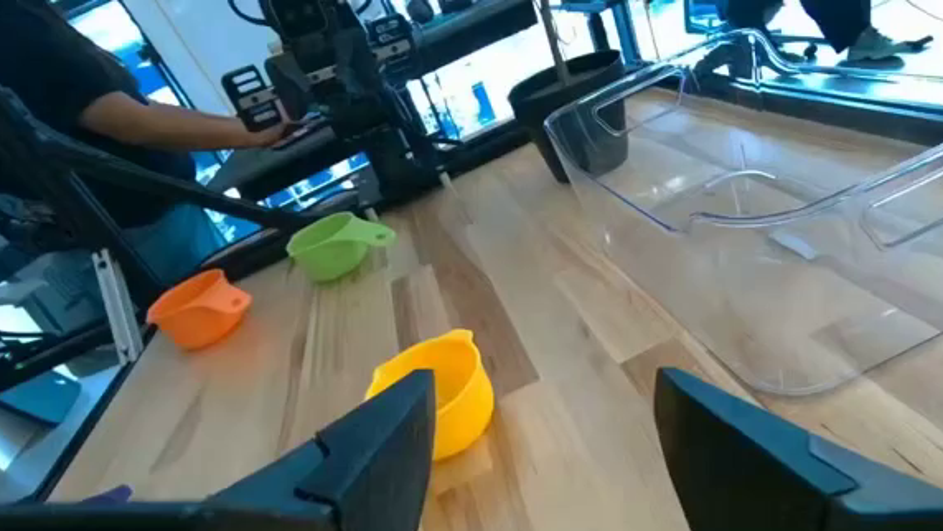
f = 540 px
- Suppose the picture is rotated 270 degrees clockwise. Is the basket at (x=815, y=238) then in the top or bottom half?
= top
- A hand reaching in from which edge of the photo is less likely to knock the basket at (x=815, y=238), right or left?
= left
